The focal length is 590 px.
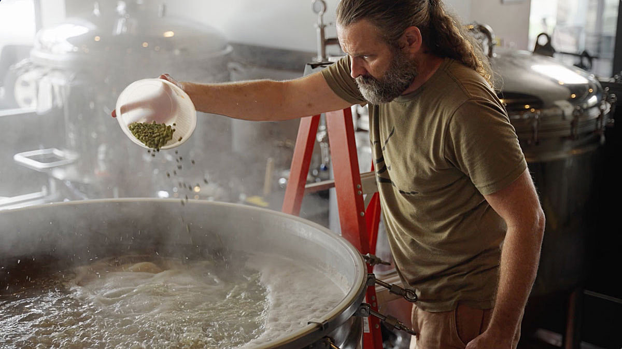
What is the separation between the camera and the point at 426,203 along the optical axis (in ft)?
5.29

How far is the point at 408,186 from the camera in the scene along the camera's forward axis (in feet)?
5.35

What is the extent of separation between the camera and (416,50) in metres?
1.52

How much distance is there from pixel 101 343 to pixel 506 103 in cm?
189

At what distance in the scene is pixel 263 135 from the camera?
4.63 metres

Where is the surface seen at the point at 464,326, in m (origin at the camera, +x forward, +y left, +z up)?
(1.66, -0.43, -0.42)

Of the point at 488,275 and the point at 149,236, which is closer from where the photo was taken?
the point at 488,275

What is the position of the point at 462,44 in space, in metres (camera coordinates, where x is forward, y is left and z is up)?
(1.56, -0.40, 0.34)

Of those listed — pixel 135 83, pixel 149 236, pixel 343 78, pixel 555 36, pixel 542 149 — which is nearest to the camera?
pixel 135 83

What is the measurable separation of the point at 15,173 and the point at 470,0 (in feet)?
10.8

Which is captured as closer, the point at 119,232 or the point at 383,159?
the point at 383,159

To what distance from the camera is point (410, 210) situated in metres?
1.66

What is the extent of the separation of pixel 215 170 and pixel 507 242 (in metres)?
3.23

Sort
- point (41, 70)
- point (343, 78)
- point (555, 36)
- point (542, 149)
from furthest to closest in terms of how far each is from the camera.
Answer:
1. point (555, 36)
2. point (41, 70)
3. point (542, 149)
4. point (343, 78)

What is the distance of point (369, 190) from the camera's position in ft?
6.89

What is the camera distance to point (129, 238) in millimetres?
2127

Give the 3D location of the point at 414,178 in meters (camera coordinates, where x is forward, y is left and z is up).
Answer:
(1.60, -0.28, -0.01)

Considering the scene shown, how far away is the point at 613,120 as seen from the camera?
3350 millimetres

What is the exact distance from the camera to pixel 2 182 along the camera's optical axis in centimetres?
423

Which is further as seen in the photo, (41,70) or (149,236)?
(41,70)

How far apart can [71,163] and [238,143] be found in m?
1.43

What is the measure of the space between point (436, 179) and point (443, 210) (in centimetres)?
9

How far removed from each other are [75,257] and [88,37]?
5.85 feet
